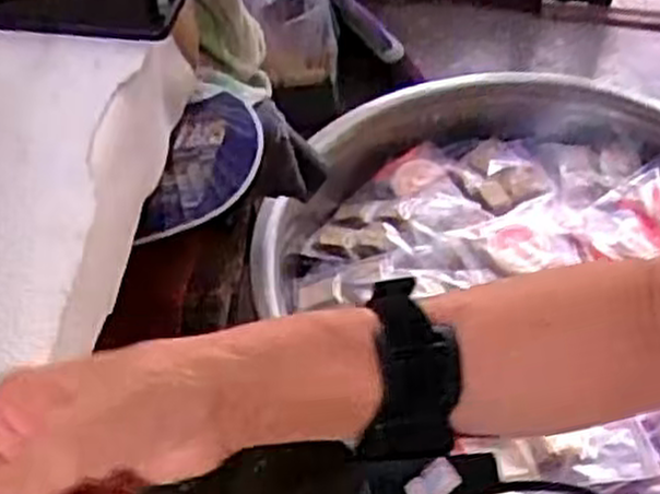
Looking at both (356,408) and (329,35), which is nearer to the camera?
(356,408)

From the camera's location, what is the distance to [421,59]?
146.3cm

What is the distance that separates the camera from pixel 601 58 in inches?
55.52

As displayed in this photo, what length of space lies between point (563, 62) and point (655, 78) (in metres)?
0.155

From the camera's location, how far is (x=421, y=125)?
1.166 meters

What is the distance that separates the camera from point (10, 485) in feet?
0.990

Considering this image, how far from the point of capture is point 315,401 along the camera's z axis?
35.1cm

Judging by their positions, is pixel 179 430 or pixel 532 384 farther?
pixel 532 384

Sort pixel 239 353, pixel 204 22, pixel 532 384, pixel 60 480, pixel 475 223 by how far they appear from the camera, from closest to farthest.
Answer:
pixel 60 480 → pixel 239 353 → pixel 532 384 → pixel 204 22 → pixel 475 223

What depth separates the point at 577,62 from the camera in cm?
141.6

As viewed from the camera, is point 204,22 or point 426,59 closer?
point 204,22

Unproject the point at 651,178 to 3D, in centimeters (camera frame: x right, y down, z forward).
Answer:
(39.8, -8.4, 103.7)

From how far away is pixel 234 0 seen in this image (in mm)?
811

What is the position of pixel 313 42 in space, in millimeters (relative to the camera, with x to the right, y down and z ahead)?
(-24, -291, 1216)

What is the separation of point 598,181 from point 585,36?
0.472 m

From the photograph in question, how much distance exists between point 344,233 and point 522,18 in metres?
0.641

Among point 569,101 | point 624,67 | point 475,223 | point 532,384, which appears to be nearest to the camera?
point 532,384

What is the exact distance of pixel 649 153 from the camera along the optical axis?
3.634ft

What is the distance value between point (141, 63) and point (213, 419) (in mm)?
337

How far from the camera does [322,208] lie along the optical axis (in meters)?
1.166

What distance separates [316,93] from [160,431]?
1042 mm

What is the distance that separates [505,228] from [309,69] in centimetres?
42.7

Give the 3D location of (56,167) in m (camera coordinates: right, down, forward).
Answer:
(-0.166, -0.048, 0.535)
